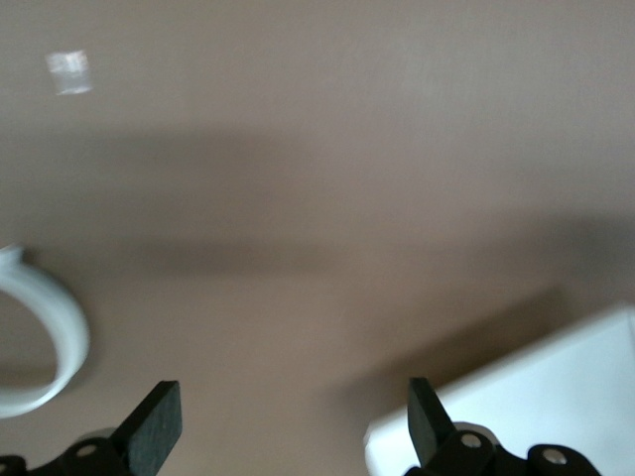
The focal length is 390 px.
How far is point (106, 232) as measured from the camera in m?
0.35

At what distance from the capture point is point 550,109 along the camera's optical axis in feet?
1.09

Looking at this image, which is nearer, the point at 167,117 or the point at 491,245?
the point at 167,117

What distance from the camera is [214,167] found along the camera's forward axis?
335mm

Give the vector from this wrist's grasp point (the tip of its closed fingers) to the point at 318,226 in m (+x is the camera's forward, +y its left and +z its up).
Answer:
(0.194, -0.009, 0.077)

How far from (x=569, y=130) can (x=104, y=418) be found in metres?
0.55

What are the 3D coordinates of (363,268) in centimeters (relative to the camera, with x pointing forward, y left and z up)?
(37.5, -4.2, -2.5)

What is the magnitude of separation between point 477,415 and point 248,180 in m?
0.30

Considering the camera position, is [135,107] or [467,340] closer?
[135,107]

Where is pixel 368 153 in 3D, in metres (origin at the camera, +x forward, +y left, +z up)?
(0.337, -0.042, 0.078)

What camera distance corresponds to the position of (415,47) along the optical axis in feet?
1.02

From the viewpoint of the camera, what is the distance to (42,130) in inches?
12.48

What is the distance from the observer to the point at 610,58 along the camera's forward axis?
1.051ft

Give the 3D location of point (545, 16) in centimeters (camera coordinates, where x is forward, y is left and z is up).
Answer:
(30.8, -18.1, 18.3)

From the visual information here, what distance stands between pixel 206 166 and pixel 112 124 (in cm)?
8.3

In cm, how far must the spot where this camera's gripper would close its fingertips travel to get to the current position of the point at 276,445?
33.5

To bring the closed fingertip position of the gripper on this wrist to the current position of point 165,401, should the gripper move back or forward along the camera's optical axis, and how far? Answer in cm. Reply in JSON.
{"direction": "back", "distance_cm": 2.8}

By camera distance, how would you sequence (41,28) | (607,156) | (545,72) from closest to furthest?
(41,28)
(545,72)
(607,156)

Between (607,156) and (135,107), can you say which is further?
(607,156)

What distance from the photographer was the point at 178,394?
149 mm

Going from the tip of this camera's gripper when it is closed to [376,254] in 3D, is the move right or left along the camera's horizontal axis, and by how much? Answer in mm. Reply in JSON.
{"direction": "right", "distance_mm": 64}

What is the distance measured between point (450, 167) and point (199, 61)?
9.08 inches

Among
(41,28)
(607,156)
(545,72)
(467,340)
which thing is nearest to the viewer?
(41,28)

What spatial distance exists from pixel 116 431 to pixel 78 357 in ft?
1.04

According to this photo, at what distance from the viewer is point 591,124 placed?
13.32 inches

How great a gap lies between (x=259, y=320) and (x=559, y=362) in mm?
286

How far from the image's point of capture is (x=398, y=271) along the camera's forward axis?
37.8 cm
